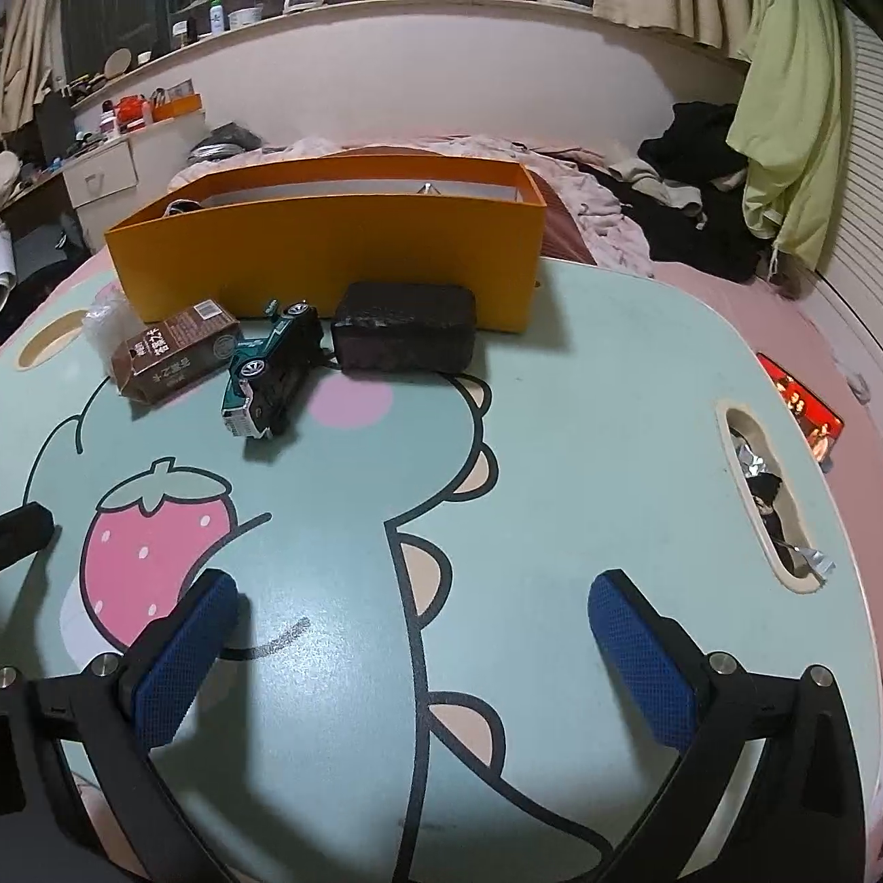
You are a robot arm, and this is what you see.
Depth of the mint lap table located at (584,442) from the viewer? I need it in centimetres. Roughly 14.9 cm from the viewpoint.
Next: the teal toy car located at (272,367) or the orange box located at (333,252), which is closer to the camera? The teal toy car is the nearer one.
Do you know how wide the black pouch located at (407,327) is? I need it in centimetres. Roughly 5.7 cm.
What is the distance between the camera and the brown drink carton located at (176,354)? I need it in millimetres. The depth is 160 mm.
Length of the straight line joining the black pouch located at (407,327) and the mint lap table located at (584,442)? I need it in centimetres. About 8.0 cm apart.
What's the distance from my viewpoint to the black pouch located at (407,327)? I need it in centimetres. It's roughly 15.6 cm from the lens.
